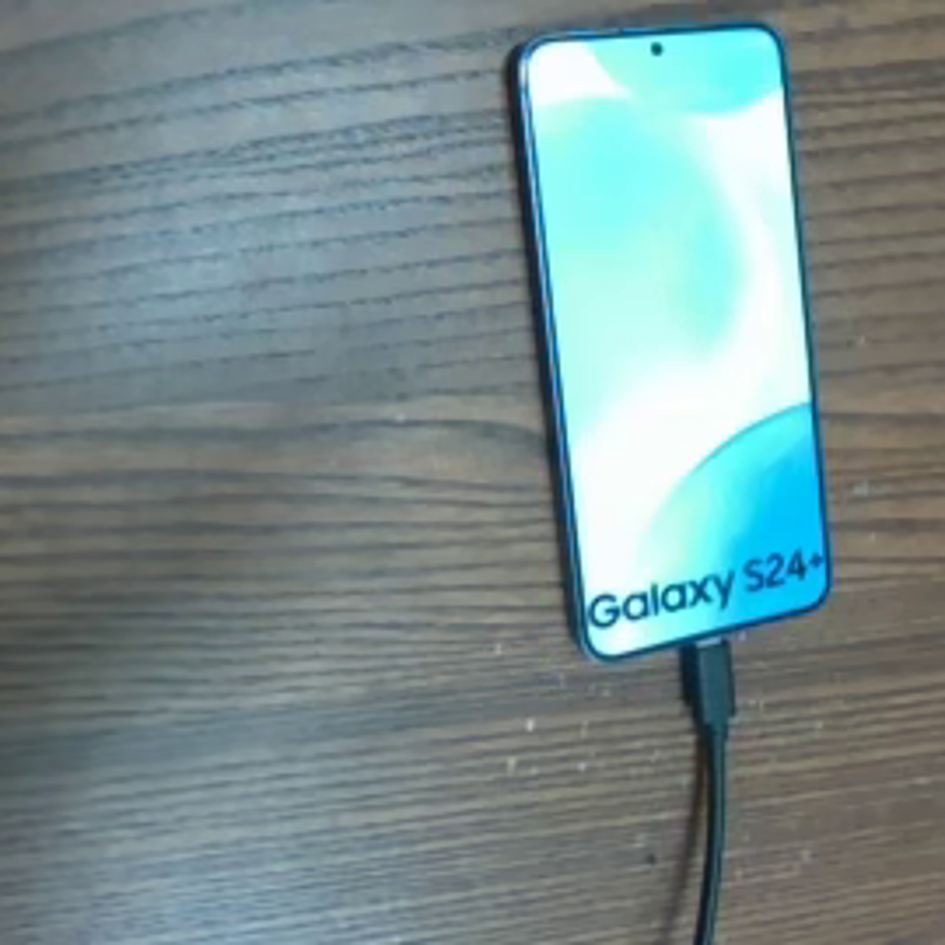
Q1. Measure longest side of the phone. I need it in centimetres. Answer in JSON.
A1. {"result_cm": 15.4}

